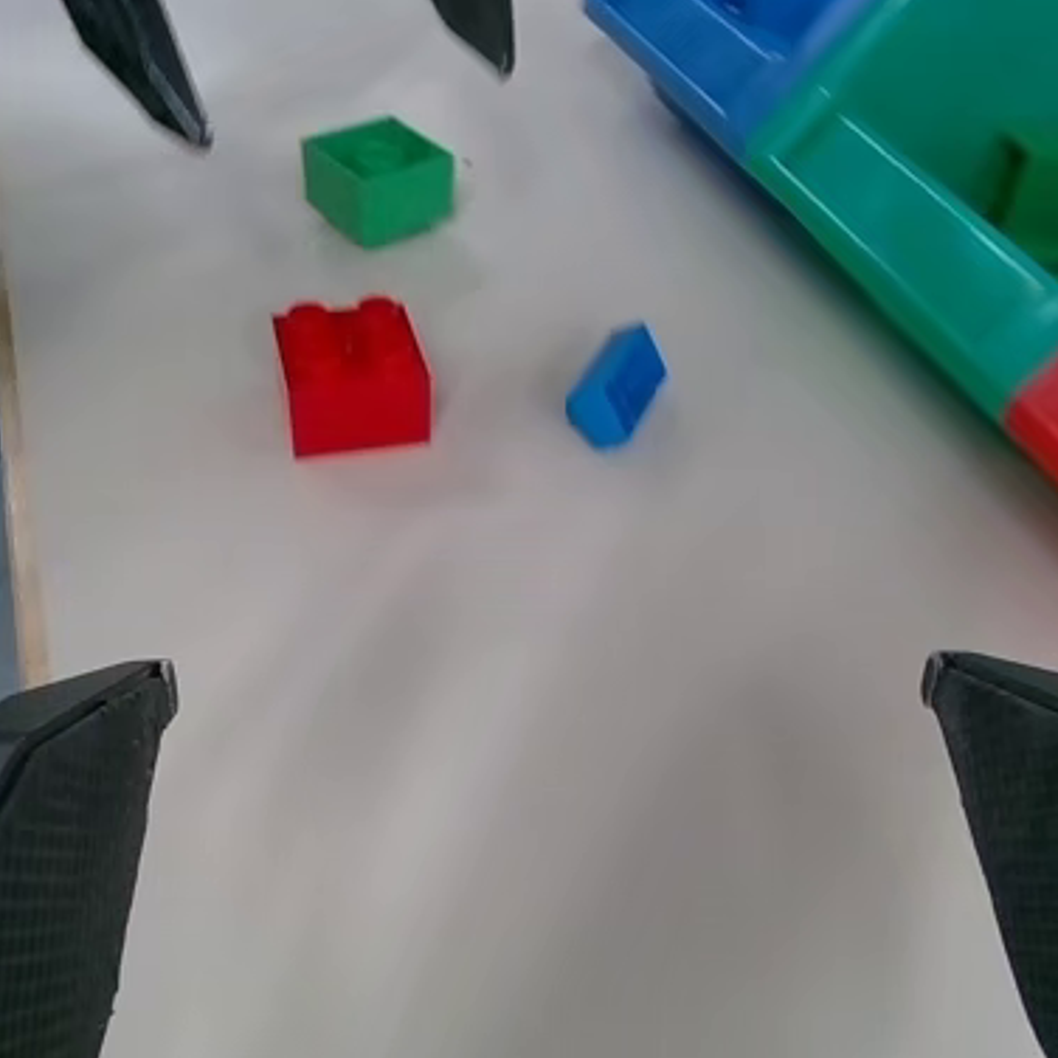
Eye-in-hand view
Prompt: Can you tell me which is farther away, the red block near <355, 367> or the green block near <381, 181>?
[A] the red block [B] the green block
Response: [B]

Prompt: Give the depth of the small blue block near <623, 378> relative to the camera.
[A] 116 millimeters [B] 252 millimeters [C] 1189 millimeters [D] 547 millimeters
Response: [B]

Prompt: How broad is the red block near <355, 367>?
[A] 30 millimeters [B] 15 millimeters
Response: [A]

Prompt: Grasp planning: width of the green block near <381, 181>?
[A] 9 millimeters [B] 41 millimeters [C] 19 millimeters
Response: [B]

